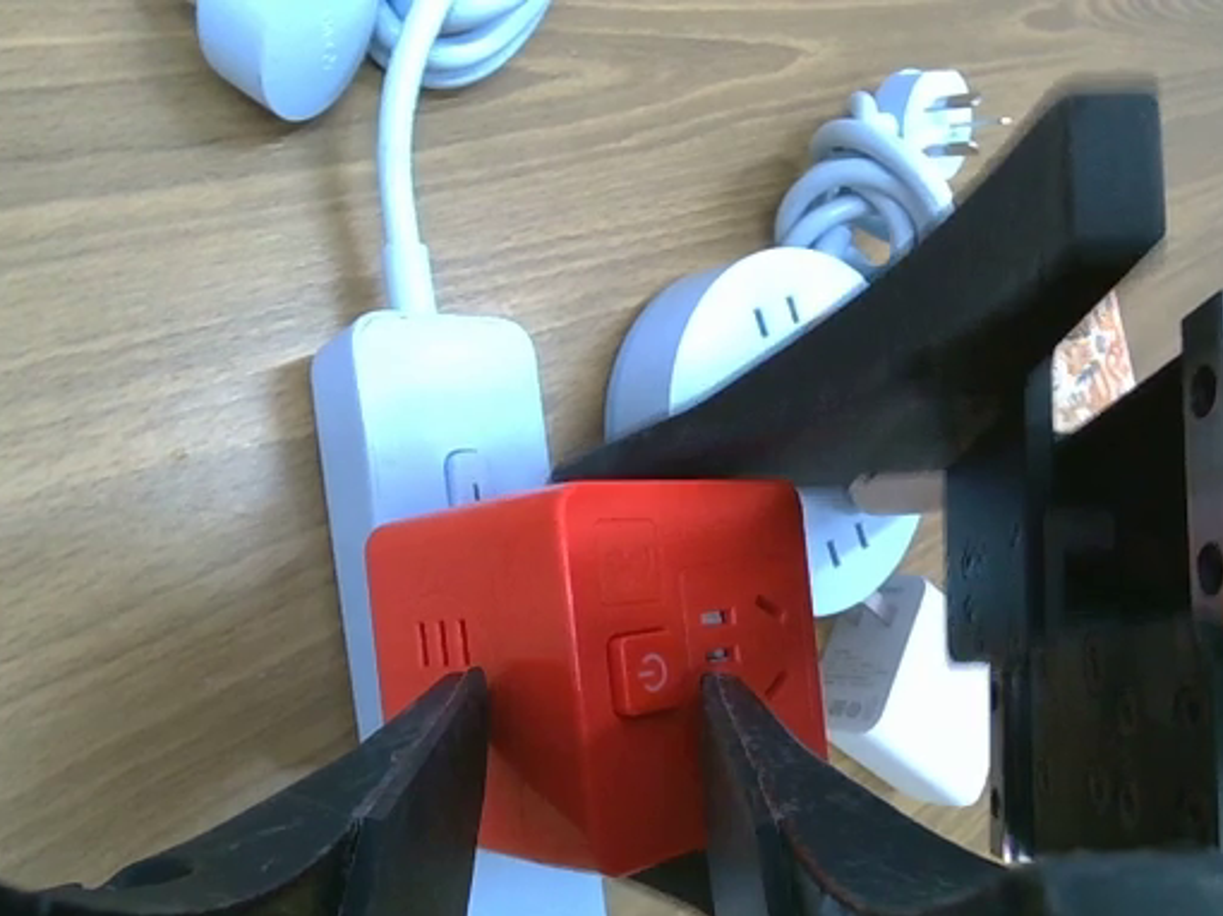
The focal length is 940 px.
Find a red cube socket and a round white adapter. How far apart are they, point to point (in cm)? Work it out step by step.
Red cube socket: pixel (598, 598), depth ≈ 13.8 cm
Round white adapter: pixel (288, 53), depth ≈ 17.9 cm
Gap in the image plane ≈ 12.1 cm
Depth gap = 17.9 - 13.8 = 4.1 cm
Distance = √(gap in the image plane² + depth gap²) = √(12.1² + 4.1²) = 12.8 cm
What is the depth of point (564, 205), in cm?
24.7
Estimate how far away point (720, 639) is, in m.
0.15
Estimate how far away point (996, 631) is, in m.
0.16
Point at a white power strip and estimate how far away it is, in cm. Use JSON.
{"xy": [432, 425], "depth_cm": 19.3}
